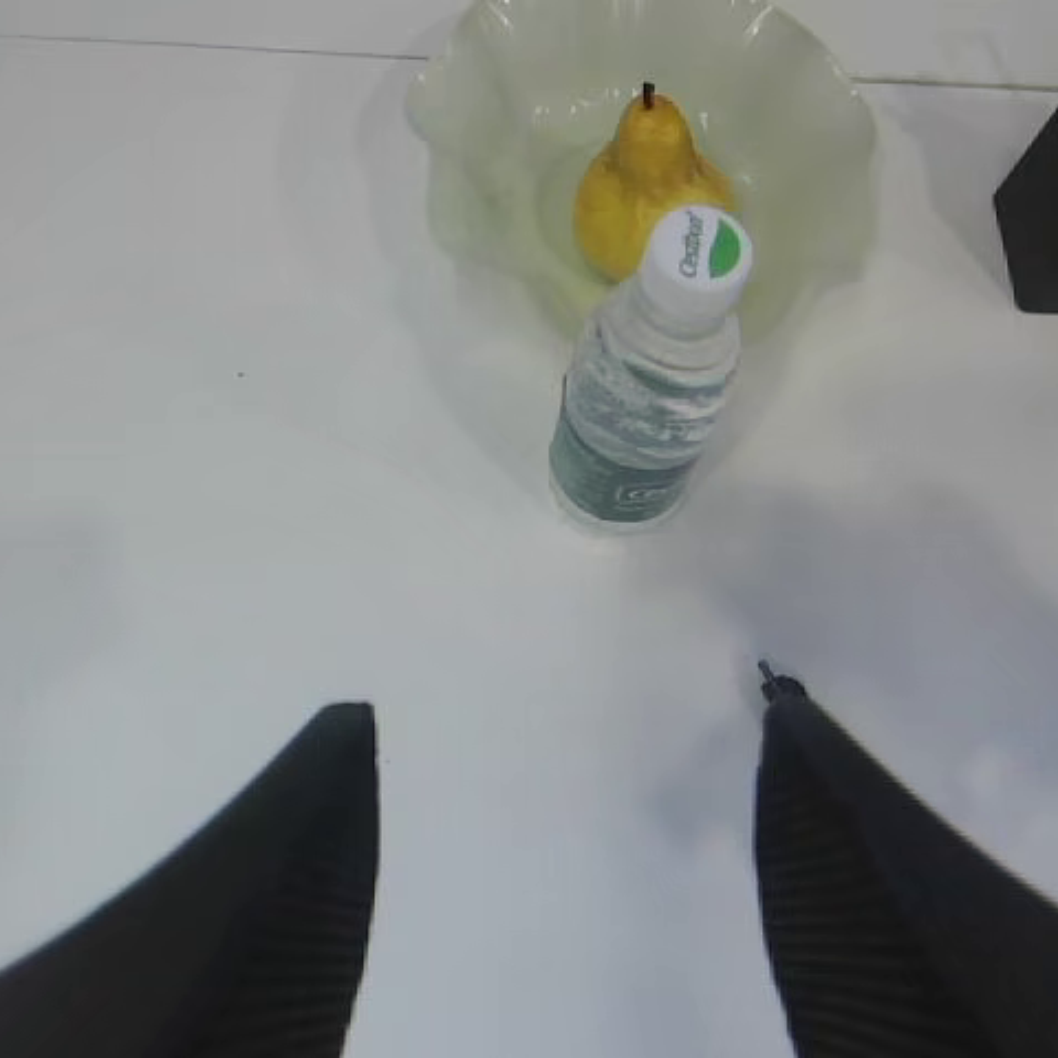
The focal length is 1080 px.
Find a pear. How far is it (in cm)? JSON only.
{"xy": [653, 170], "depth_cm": 46.2}
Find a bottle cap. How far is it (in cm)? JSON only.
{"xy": [697, 258], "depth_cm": 31.9}
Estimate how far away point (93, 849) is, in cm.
40.3
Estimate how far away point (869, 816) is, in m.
0.092
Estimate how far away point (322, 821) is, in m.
0.095
